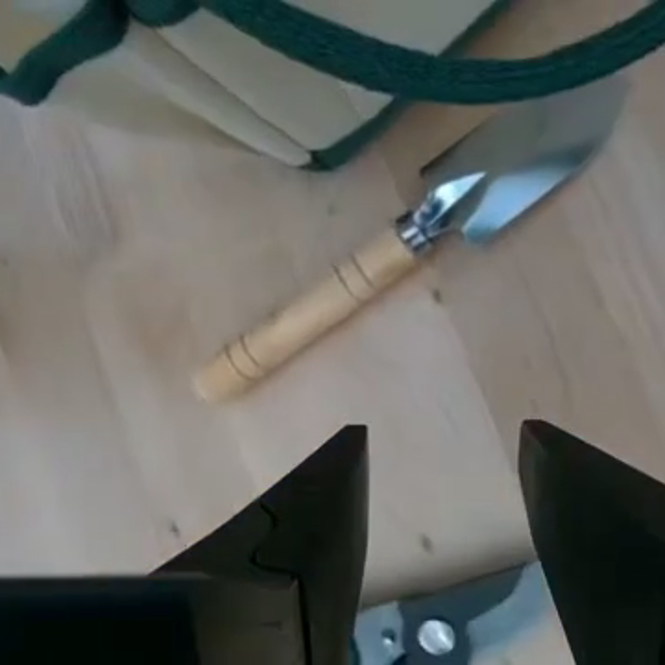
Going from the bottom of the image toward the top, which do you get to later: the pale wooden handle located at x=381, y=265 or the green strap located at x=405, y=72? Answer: the green strap
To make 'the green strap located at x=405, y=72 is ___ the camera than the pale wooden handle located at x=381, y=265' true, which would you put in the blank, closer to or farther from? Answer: closer to
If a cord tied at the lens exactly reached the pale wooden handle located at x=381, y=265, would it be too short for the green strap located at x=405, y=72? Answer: no
